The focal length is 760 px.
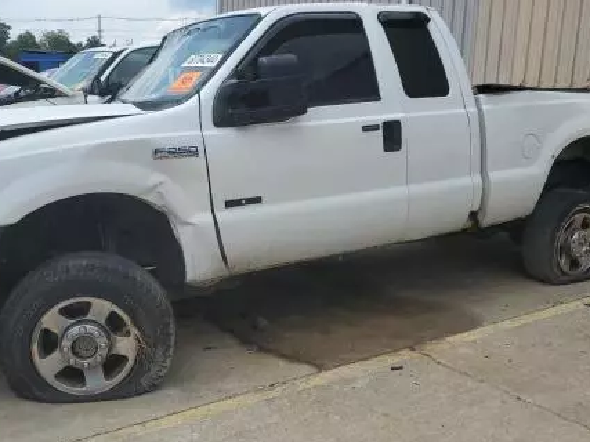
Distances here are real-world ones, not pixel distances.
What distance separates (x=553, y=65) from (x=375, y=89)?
8.82m

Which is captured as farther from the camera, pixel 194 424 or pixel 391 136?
pixel 391 136

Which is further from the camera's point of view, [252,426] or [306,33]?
[306,33]

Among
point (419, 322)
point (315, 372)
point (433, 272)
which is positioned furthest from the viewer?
point (433, 272)

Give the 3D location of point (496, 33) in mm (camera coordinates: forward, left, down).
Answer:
(13250, -3489, -3243)

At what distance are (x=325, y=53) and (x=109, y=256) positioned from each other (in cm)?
178

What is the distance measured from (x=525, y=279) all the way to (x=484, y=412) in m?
2.57

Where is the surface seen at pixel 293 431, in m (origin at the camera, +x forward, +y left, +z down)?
(3.46, 0.01, 0.96)

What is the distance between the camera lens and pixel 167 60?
15.5ft

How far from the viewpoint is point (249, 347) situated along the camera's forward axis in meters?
4.62

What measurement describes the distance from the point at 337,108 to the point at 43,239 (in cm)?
182

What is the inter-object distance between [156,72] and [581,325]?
312 centimetres

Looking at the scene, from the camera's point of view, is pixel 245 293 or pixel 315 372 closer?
pixel 315 372

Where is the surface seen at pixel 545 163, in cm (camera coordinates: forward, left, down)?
(551, -179, -41)

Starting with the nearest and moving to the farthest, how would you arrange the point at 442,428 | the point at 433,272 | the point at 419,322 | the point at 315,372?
1. the point at 442,428
2. the point at 315,372
3. the point at 419,322
4. the point at 433,272

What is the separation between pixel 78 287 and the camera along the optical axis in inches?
143

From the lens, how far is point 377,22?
4768mm

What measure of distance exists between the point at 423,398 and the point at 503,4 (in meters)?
10.7

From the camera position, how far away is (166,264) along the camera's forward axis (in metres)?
4.13

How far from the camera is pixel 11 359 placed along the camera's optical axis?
11.8ft

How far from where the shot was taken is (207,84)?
13.3 ft

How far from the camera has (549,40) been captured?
41.0 ft

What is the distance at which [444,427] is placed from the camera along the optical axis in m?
3.51
